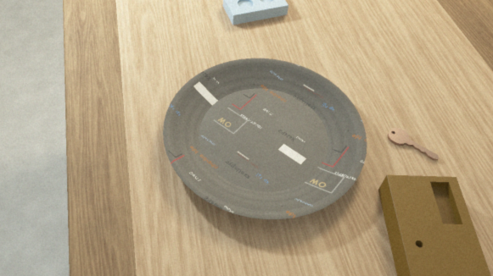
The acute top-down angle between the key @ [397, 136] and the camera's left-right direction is 29 deg.
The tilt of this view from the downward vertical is 37 deg.
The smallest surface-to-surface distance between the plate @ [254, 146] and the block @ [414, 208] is 2.1 cm.
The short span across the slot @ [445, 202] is 1.7 cm.
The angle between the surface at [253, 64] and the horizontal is 26 deg.
